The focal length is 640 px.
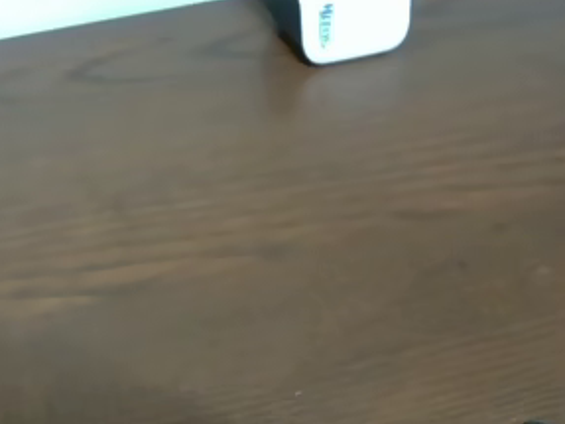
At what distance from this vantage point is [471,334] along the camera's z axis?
0.300 metres

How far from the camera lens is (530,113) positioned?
448 mm

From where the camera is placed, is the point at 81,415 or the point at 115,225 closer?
the point at 81,415

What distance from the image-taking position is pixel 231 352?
0.941 ft

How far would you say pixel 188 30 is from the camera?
0.551m

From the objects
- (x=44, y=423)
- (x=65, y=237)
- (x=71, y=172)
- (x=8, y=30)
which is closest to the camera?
(x=44, y=423)

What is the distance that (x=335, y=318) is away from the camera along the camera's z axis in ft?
0.998

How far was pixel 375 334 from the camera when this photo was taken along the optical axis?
0.298 m

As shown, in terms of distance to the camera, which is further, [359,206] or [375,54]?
[375,54]

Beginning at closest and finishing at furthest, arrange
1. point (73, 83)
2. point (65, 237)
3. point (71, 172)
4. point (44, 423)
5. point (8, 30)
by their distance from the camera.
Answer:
point (44, 423), point (65, 237), point (71, 172), point (73, 83), point (8, 30)

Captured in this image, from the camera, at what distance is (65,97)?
0.463m

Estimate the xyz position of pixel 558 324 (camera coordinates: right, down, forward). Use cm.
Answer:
(12.2, 5.1, 30.7)

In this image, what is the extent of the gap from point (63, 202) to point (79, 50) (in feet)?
0.690

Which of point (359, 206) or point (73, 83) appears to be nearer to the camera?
point (359, 206)

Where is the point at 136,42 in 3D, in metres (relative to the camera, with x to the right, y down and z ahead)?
(-0.125, -0.144, 0.534)

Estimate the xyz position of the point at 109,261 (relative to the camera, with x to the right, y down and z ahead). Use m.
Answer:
(-0.092, 0.026, 0.328)

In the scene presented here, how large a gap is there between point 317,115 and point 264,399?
0.752 ft

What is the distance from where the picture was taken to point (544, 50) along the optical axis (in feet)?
1.705

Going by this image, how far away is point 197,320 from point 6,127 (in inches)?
9.08

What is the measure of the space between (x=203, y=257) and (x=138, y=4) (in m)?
0.337

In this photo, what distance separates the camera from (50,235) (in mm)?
342

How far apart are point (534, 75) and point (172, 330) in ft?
1.100

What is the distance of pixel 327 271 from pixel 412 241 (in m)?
0.051
